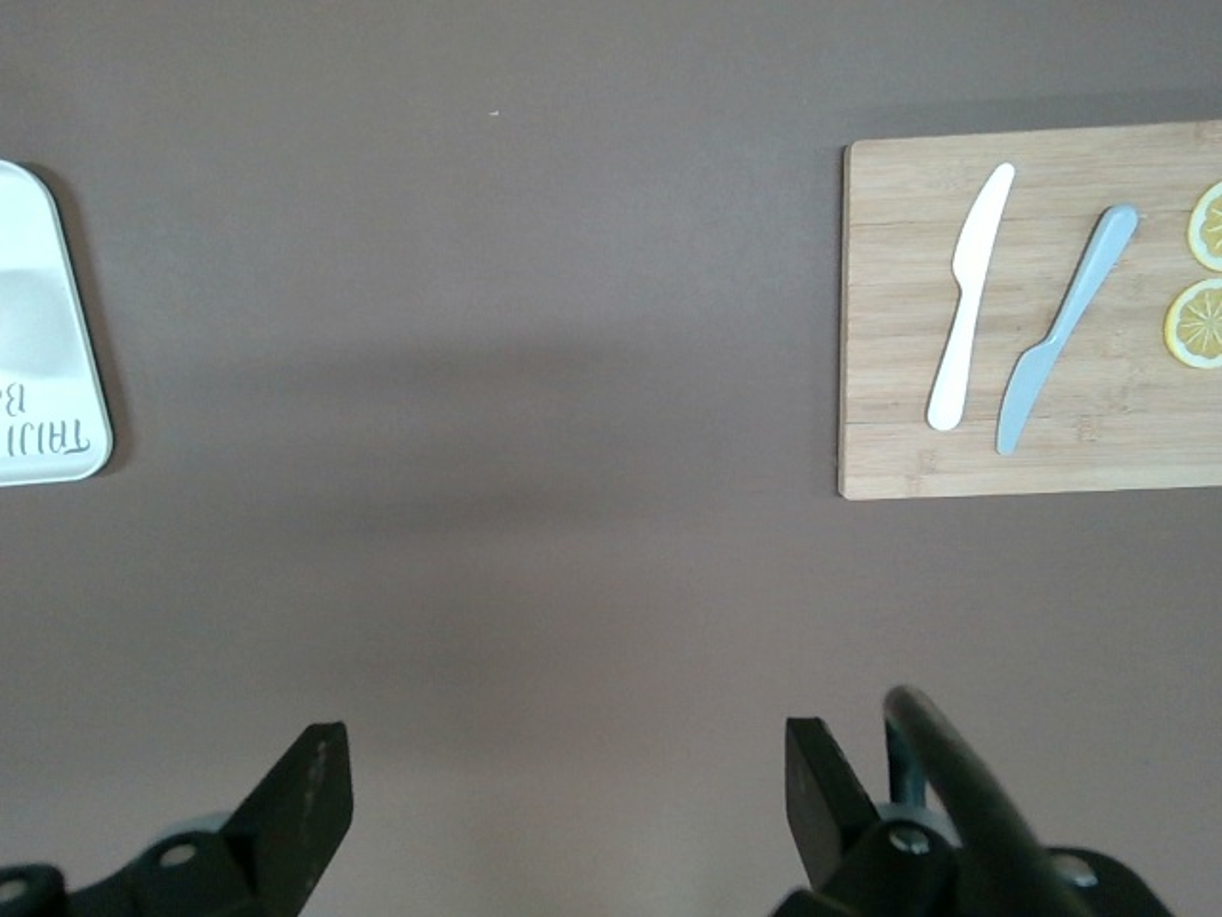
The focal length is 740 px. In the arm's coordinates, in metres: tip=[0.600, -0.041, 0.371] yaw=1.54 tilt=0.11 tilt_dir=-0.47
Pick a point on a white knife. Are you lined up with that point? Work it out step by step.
White knife: at (978, 234)
Spot straight below the gripper: (619, 433)
Offset right in the image ≈ 0.235 m
Offset up in the image ≈ 0.132 m
Image right, in the arm's axes = (cos(yaw), sin(yaw)) = (cos(1.54), sin(1.54)) = (0.031, 1.000)
Image up, in the arm's axes = (-sin(yaw), cos(yaw)) = (-1.000, 0.031)
Move = offset right × image right + offset up × image up = 0.235 × (0.031, 1.000) + 0.132 × (-1.000, 0.031) = (-0.125, 0.239) m
Goal = tip + move = (0.600, -0.041) + (-0.125, 0.239) = (0.475, 0.198) m
Length of the move = √((-0.125)² + 0.239²) = 0.270 m
Lined up (within 0.02 m)? 0.270 ≥ 0.02, so no
